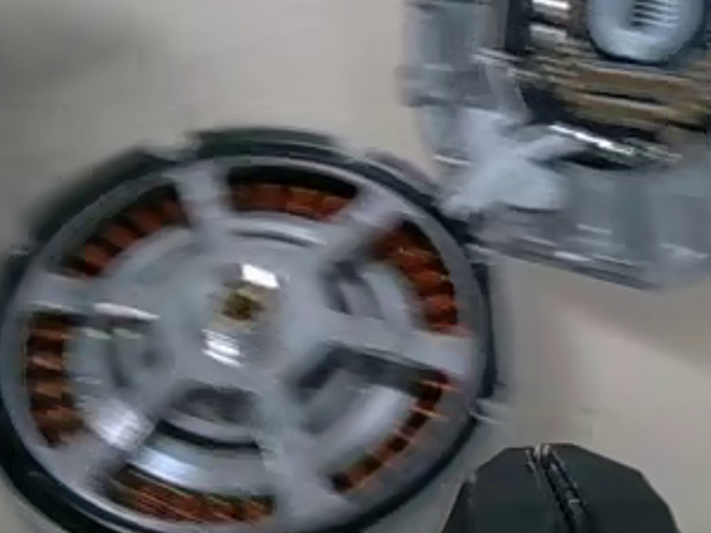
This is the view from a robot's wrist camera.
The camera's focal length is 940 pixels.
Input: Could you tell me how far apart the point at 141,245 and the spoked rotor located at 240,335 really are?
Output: 3 cm
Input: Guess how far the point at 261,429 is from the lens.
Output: 15 cm
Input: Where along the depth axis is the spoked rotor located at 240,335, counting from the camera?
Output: 16 cm
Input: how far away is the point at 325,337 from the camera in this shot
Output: 16 cm
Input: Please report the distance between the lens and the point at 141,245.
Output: 17 cm
